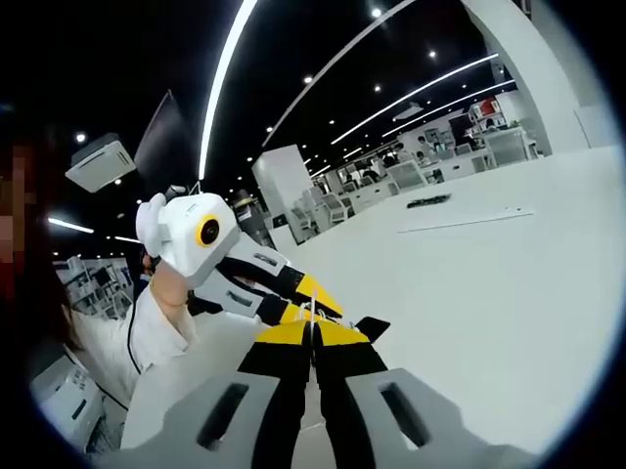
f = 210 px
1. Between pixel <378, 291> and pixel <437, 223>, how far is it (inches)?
Approx. 13 inches.
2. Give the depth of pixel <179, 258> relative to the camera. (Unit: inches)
Approx. 6 inches.
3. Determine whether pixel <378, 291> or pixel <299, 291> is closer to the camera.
Pixel <299, 291>.
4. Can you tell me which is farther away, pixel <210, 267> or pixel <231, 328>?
Pixel <231, 328>.
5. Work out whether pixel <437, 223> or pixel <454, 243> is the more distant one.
Pixel <437, 223>.
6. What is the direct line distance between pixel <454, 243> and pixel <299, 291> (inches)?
Approx. 12 inches.
